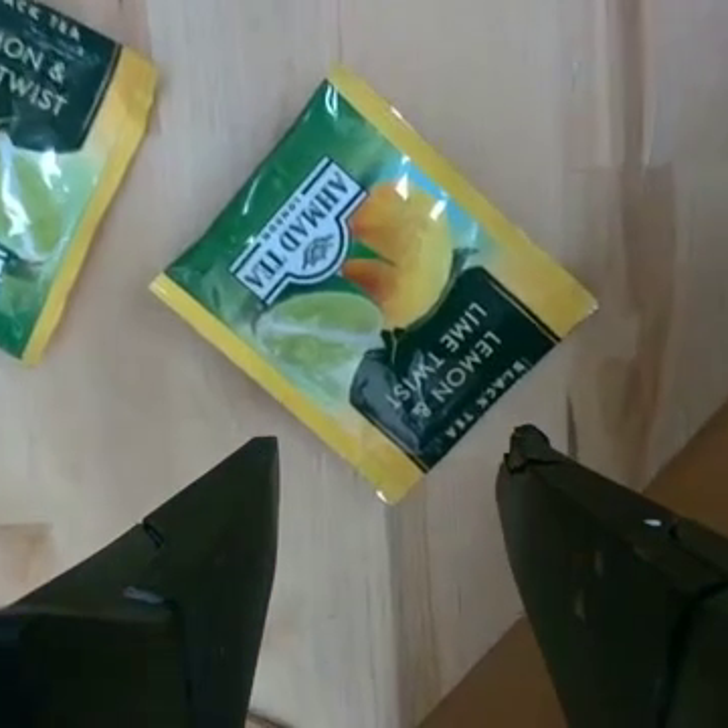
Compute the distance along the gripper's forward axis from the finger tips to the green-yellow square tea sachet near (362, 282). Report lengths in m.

0.046 m

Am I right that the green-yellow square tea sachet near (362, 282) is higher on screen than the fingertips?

Yes

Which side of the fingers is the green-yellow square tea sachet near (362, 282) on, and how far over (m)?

Left 0.005 m

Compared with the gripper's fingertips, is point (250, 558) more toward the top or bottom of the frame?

Bottom

